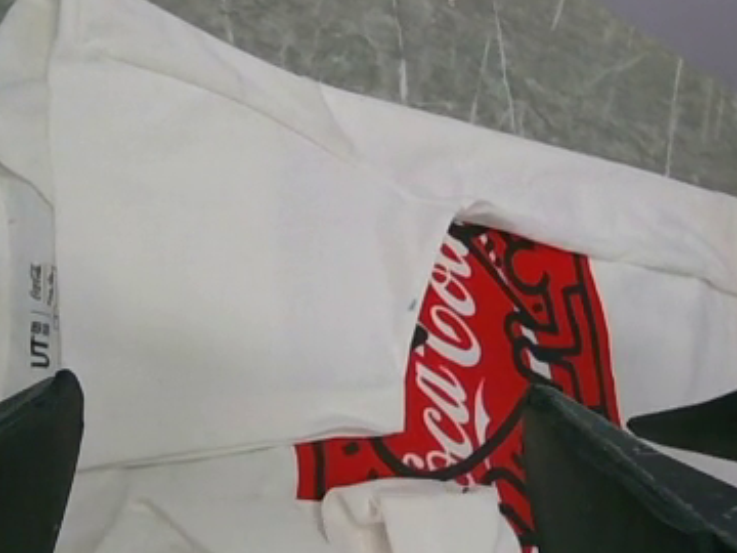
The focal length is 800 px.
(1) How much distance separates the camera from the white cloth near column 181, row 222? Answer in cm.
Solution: 41 cm.
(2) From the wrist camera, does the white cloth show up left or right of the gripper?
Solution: Left.
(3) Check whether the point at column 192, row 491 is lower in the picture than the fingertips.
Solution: Yes.
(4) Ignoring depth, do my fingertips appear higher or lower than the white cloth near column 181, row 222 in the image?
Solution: Lower.
